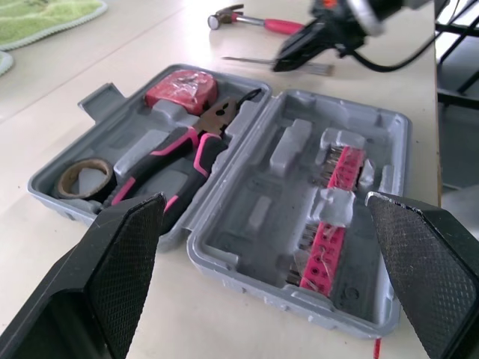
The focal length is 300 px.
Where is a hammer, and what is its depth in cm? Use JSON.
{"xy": [227, 15], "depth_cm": 44.5}
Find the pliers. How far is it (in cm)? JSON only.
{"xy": [203, 136], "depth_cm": 24.3}
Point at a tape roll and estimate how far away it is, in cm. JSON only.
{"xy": [69, 177], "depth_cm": 22.2}
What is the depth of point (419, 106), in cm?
30.3
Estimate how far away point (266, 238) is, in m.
0.195
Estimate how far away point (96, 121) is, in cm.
25.5
